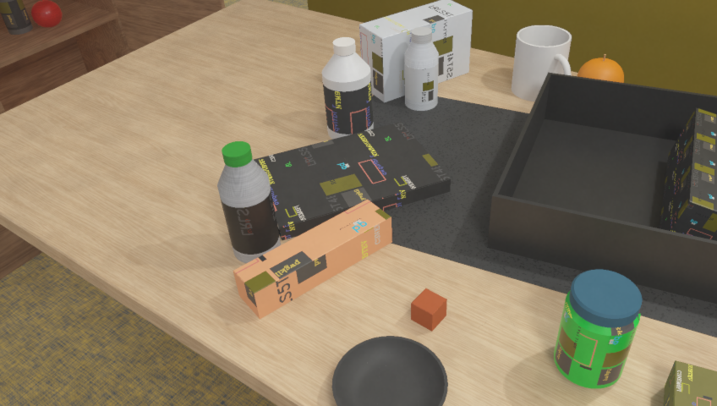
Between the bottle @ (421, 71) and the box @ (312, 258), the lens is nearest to the box.
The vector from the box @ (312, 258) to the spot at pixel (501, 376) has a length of 22.3 centimetres.
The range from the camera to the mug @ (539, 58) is 92.2 centimetres.
